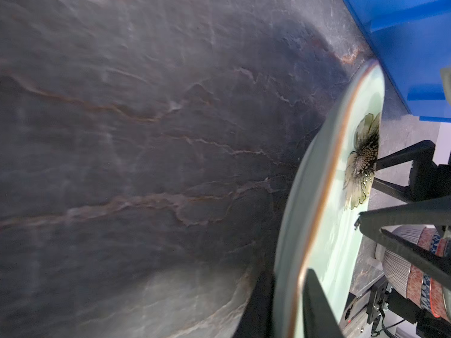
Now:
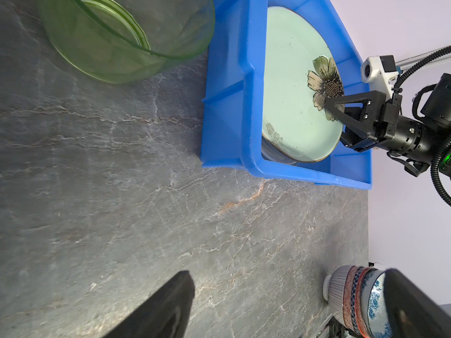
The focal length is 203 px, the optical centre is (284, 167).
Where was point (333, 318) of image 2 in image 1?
[376, 284]
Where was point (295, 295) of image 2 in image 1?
hidden
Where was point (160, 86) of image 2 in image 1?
out of view
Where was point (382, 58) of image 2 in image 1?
moved
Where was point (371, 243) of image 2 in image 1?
hidden
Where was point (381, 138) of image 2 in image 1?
moved
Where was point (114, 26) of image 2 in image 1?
out of view
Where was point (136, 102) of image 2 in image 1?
out of view
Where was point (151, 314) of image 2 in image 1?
on the gripper
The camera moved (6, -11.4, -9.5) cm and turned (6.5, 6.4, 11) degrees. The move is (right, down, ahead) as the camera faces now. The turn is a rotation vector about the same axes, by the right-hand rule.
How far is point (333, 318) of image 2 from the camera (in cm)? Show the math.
Match in image 1: (376, 284)
Lens distortion: small, but non-square pixels can throw off triangulation
Depth ~ 48.1 cm
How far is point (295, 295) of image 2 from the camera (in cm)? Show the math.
Match in image 1: hidden, so can't triangulate
Depth ~ 36.3 cm
